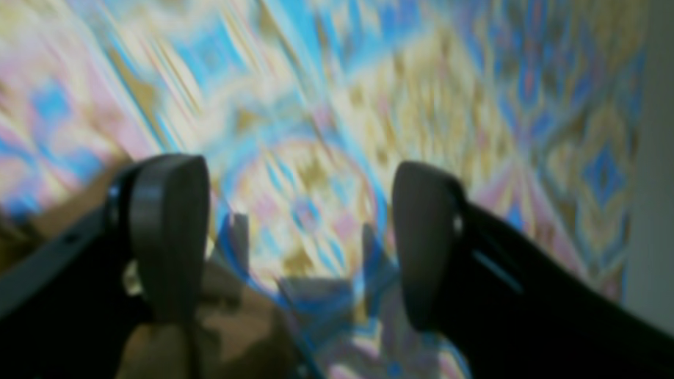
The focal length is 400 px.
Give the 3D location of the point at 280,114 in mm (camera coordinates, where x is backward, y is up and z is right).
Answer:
(-205, 38, -30)

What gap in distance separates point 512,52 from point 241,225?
0.644 feet

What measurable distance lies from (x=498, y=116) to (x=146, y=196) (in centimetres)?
22.7

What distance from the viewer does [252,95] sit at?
20.1 cm

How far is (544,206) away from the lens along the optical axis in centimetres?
26.0

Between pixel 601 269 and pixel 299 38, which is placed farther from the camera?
pixel 601 269

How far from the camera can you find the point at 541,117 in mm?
265

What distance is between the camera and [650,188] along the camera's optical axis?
0.967 ft

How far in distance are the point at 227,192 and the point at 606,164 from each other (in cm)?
24.5

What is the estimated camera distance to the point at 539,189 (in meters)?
0.26

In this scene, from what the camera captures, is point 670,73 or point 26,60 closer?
point 26,60

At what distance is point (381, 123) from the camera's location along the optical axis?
225 millimetres

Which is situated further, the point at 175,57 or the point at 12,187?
the point at 175,57

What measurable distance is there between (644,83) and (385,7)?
0.20 m

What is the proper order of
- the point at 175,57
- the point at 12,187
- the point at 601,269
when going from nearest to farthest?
the point at 12,187
the point at 175,57
the point at 601,269

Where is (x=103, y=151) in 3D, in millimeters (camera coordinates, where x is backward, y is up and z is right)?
(-173, 17, -107)

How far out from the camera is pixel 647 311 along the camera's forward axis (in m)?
0.28

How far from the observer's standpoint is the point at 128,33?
0.18 m

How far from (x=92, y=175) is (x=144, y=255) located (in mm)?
118

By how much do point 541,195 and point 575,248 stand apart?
0.134ft

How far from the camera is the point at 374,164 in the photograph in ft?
0.73

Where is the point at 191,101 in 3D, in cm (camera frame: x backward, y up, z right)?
(-19.0, 4.2, -7.1)

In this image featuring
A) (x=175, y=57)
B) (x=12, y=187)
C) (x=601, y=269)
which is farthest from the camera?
(x=601, y=269)
